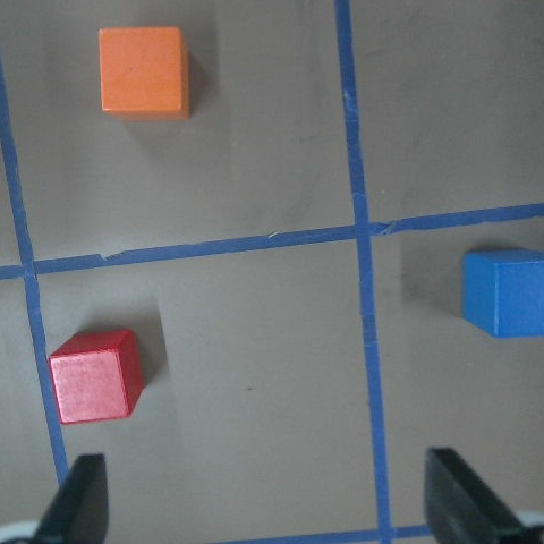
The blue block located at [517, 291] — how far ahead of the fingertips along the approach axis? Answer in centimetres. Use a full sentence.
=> The fingertips would draw level with the blue block located at [517, 291] after a forward move of 17.4 cm.
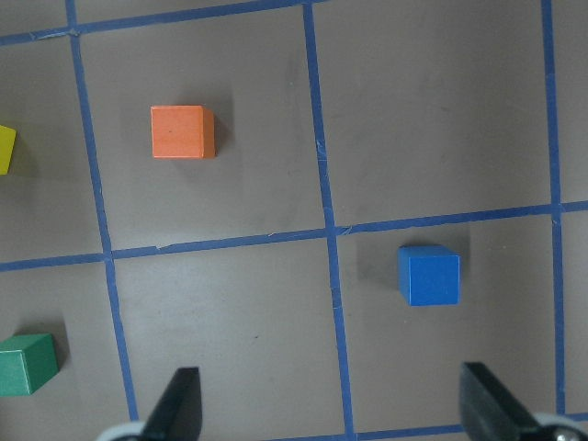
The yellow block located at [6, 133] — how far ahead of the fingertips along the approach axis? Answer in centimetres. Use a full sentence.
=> The fingertips would draw level with the yellow block located at [6, 133] after a forward move of 29.1 cm.
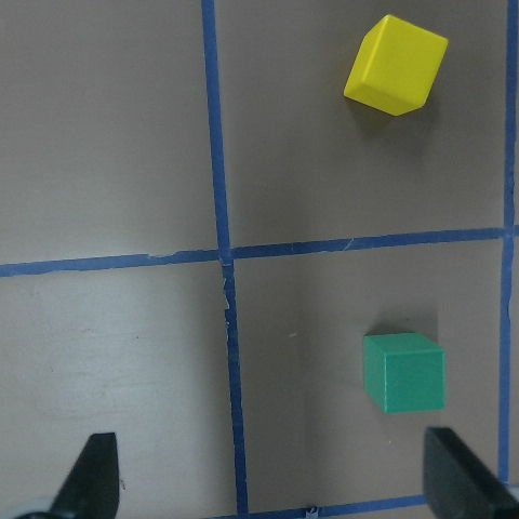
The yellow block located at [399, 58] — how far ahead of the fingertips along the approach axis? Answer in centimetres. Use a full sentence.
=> The fingertips would draw level with the yellow block located at [399, 58] after a forward move of 21.3 cm.
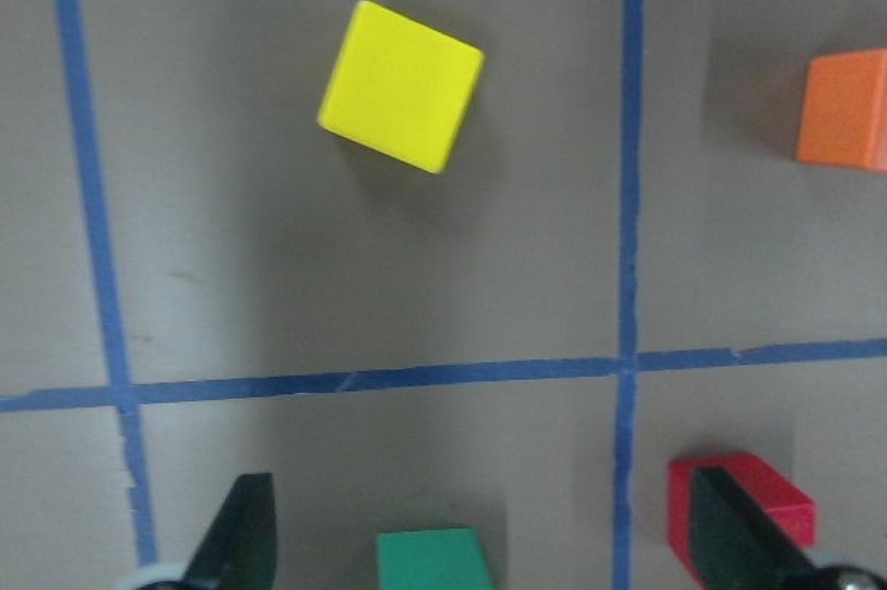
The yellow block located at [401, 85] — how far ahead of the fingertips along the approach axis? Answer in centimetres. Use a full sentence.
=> The fingertips would draw level with the yellow block located at [401, 85] after a forward move of 10.5 cm.
